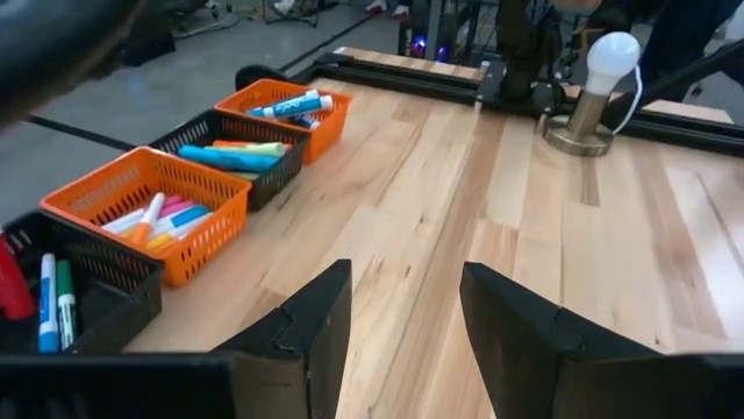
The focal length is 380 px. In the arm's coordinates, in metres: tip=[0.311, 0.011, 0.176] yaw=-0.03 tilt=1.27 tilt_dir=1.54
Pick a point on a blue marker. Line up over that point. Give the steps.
Blue marker: pixel (236, 162)
Where the gripper would land: below the image
Offset right in the image ~ -0.166 m
Offset up in the image ~ 0.295 m
Image right, in the arm's axes = (cos(yaw), sin(yaw)) = (cos(-0.03), sin(-0.03)) = (1.000, -0.030)
Image up, in the arm's axes = (-sin(yaw), cos(yaw)) = (0.030, 1.000)
Move = offset right * image right + offset up * image up = -0.166 * (1.000, -0.030) + 0.295 * (0.030, 1.000) = (-0.157, 0.300) m
New position = tip + move = (0.311, 0.011) + (-0.157, 0.300) = (0.154, 0.311) m
Distance to move = sqrt((-0.157)**2 + 0.300**2) = 0.339 m
Lined up before the move (within 0.02 m)? 0.339 >= 0.02, so no
